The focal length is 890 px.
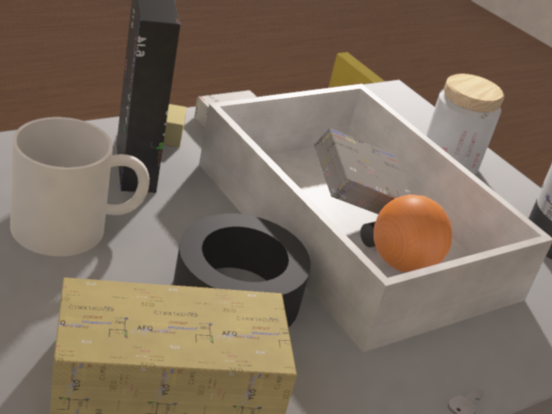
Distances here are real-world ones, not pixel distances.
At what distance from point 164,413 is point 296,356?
0.141 m

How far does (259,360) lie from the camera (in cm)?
64.0

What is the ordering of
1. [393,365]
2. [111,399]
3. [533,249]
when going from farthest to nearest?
1. [533,249]
2. [393,365]
3. [111,399]

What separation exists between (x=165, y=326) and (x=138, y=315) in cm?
2.2

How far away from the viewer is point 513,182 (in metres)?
1.052

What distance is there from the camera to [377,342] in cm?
76.3

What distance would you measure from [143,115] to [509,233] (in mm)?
367

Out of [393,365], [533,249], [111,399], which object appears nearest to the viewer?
[111,399]

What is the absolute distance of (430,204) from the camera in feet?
2.706

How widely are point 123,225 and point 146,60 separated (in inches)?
6.18

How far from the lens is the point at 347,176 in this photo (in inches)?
32.77

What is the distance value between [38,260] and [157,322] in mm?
177

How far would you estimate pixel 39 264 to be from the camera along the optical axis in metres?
0.771

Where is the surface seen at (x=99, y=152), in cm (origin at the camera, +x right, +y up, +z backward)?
(-16.0, 5.0, -80.3)

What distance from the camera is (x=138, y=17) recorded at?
79.6 centimetres

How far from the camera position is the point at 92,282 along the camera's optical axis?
67.2cm

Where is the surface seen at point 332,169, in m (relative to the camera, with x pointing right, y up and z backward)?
(0.054, 0.036, -0.853)

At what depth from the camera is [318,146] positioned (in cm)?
88.3

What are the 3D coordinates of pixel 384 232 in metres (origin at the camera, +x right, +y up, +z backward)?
(0.100, -0.024, -0.825)

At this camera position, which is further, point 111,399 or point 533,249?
point 533,249

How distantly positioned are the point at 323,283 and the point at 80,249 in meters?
0.219
